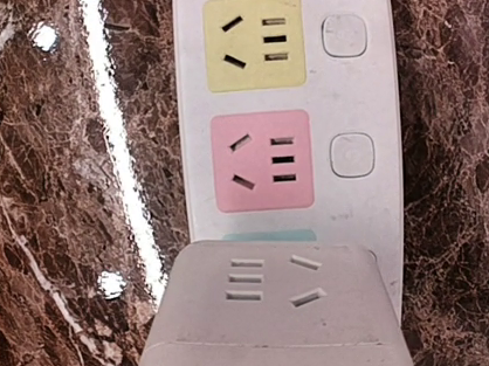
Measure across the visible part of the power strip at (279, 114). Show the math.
Real span ≈ 7.5 cm
Endpoints: (180, 119), (398, 110)
Span in pixels = √((398 − 180)² + (119 − 110)²) = 218 px
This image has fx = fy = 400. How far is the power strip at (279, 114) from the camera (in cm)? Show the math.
Distance = focal length × real span ÷ span in pixels = 400 × 7.5 ÷ 218 = 13.8 cm
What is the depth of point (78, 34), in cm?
15.9
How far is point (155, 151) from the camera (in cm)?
16.7
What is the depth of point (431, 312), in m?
0.176
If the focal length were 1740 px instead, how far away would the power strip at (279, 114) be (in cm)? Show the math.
Distance = focal length × real span ÷ span in pixels = 1740 × 7.5 ÷ 218 = 59.9 cm
